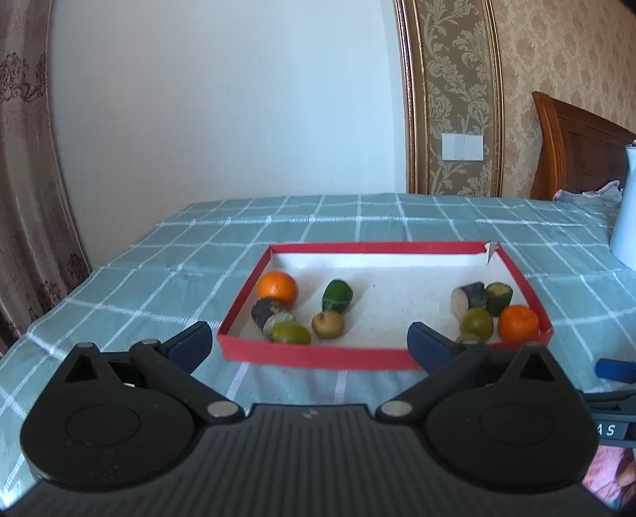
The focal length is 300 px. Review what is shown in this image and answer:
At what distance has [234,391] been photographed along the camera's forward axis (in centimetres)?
23.0

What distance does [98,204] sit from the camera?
2.852 feet

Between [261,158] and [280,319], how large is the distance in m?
0.730

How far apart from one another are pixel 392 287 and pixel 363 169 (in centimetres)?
67.6

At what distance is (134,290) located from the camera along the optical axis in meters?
0.388

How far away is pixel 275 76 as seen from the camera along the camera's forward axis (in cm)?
79.0

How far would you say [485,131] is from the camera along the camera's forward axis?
83.7 centimetres

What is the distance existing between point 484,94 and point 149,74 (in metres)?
1.118

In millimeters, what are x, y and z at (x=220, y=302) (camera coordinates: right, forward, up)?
(-111, 354, -62)

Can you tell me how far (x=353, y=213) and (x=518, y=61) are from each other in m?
1.021

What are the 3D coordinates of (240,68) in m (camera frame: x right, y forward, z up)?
(-0.213, 0.767, 0.562)

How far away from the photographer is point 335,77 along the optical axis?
80.9cm

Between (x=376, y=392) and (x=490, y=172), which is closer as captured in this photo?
(x=376, y=392)

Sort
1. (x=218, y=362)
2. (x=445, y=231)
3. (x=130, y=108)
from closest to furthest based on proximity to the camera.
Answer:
(x=218, y=362) < (x=445, y=231) < (x=130, y=108)

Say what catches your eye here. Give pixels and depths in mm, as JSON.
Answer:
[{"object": "red tray", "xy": [314, 356], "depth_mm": 236}]

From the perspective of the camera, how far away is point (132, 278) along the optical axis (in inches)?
16.66

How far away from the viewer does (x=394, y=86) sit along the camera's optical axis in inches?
31.87

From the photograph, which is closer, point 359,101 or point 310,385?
point 310,385
